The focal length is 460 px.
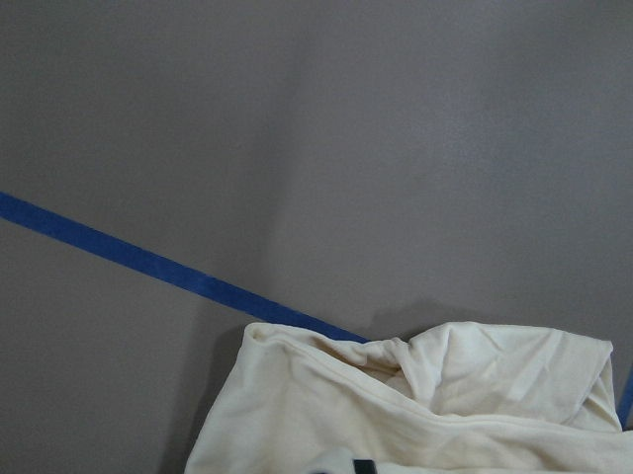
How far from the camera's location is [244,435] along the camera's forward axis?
0.686ft

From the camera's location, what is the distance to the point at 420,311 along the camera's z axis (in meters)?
0.24

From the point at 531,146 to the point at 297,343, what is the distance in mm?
165

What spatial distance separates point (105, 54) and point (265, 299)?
0.13m

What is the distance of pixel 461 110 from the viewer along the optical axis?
0.788 feet

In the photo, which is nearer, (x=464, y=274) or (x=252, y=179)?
(x=252, y=179)

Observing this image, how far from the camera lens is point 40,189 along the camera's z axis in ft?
0.63

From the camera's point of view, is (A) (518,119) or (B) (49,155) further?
(A) (518,119)

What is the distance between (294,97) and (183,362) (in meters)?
0.13

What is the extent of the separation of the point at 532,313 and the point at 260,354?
152 mm

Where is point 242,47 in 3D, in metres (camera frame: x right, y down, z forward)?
(-0.034, -0.088, 0.211)

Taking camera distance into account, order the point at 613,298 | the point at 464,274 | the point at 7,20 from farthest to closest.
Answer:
the point at 613,298, the point at 464,274, the point at 7,20

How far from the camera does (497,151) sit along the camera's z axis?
0.807 ft

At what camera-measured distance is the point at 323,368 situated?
8.55 inches

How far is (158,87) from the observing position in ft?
0.66

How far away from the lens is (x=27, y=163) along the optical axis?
0.624 feet

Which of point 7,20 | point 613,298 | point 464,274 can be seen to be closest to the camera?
point 7,20

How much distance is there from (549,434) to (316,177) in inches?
7.27

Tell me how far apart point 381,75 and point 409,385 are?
0.507 ft

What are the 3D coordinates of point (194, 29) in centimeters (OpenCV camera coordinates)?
(-5.5, -9.4, 20.5)

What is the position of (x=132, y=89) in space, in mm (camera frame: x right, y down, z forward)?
(-80, -65, 200)

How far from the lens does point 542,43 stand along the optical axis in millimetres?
251

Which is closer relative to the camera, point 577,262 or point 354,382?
point 354,382
